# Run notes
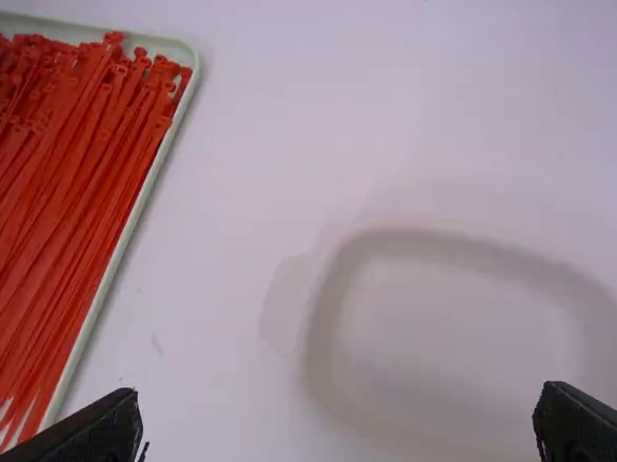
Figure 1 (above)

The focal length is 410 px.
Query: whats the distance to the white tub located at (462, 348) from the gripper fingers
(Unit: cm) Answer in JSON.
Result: {"answer_cm": 19.6}
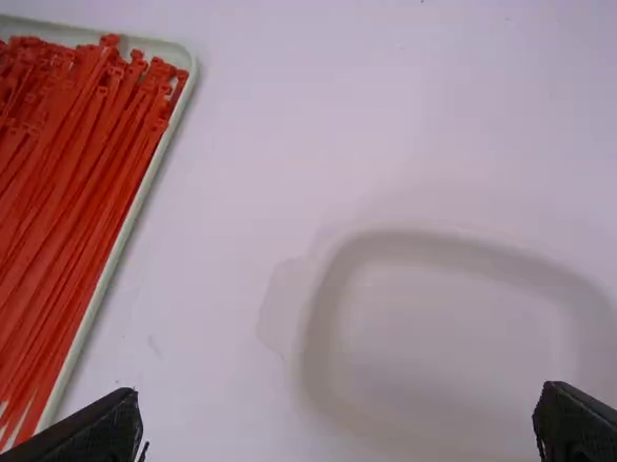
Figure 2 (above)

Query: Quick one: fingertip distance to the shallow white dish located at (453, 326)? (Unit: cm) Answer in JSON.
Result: {"answer_cm": 19.9}
